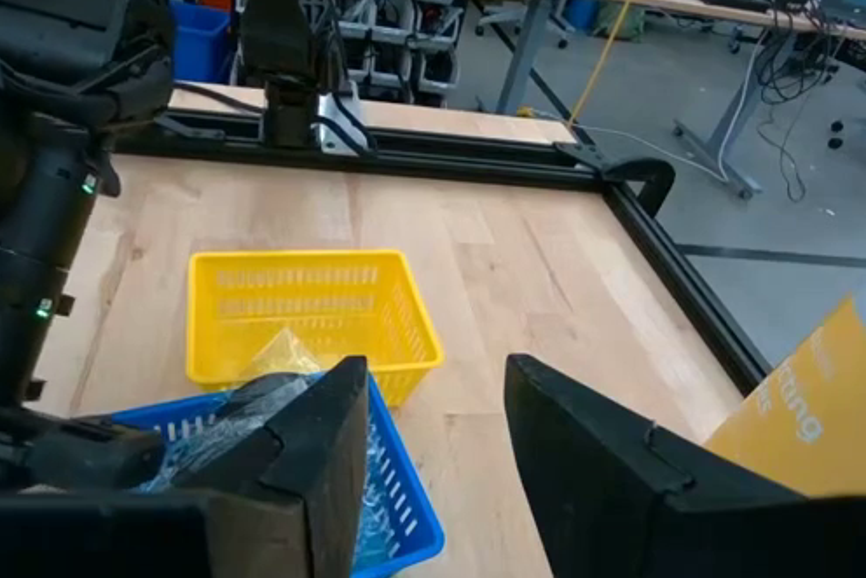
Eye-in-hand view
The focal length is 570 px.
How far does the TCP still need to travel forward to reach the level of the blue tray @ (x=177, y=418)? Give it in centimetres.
The blue tray @ (x=177, y=418) is 14.9 cm ahead.
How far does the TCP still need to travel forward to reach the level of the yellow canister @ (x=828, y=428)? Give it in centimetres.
The yellow canister @ (x=828, y=428) is 10.3 cm ahead.
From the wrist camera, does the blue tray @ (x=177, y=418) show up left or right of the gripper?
Confirmed: left.
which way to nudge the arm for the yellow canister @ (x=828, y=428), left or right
Should be right.
